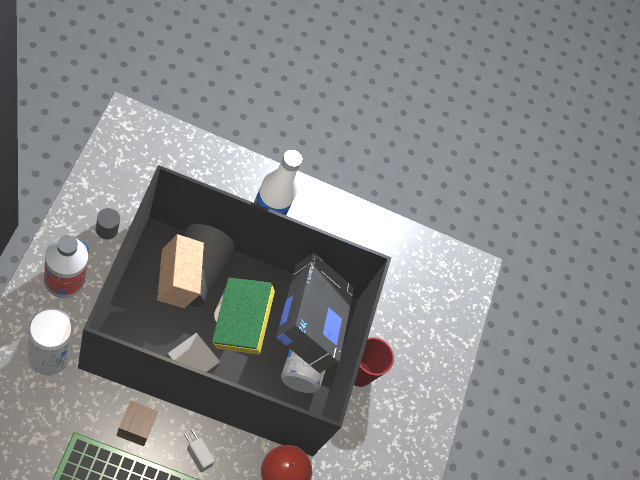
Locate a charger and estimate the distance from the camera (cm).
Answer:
(199,452), 156.9 cm

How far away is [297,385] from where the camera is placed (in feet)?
5.451

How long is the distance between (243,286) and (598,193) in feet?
5.532

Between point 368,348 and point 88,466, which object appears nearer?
point 88,466

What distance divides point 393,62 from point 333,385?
1.527 metres

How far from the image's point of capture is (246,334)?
1544 millimetres

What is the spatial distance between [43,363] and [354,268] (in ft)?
1.703

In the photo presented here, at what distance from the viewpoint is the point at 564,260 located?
2.840 m

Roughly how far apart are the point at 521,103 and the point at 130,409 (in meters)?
1.861

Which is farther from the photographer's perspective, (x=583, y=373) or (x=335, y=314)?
(x=583, y=373)

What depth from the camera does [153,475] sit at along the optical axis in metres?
1.552

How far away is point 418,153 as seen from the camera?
287.4cm

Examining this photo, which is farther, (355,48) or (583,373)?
(355,48)

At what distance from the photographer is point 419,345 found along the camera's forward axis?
178.3 centimetres

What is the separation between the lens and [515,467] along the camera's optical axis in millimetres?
2529

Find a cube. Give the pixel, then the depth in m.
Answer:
(137, 423), 1.551 m

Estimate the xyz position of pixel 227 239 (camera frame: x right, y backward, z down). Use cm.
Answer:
(-15.3, -168.9, -0.1)

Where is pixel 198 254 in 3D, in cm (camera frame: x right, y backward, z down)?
(-19.0, -160.3, 2.3)

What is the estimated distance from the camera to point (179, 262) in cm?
157.5
